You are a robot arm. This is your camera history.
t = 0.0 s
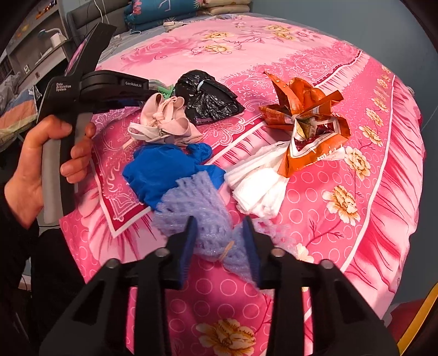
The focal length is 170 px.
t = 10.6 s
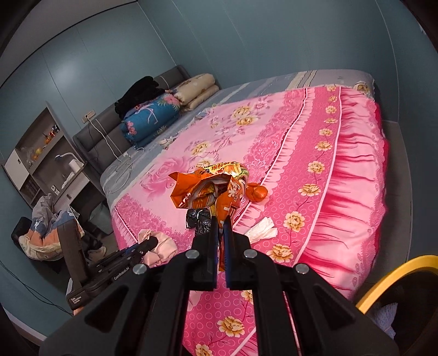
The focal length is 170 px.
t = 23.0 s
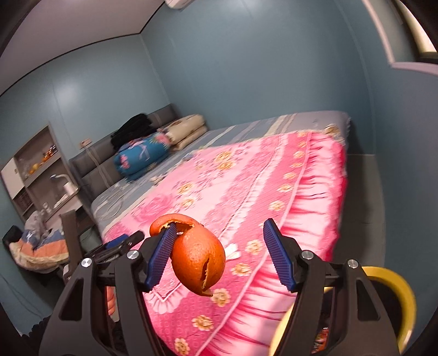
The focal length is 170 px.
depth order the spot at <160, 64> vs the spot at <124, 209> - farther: The spot at <160, 64>
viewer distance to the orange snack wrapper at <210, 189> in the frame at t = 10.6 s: 14 centimetres
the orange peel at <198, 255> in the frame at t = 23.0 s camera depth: 11 centimetres
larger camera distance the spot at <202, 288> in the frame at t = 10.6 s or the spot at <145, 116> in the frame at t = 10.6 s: The spot at <145, 116> in the frame at t = 10.6 s
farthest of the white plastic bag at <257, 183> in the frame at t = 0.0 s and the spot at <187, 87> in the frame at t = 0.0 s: The spot at <187, 87> in the frame at t = 0.0 s
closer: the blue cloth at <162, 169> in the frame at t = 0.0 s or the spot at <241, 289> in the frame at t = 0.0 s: The spot at <241, 289> in the frame at t = 0.0 s
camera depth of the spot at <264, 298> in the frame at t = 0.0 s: 11 centimetres
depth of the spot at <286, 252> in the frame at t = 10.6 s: 29 centimetres
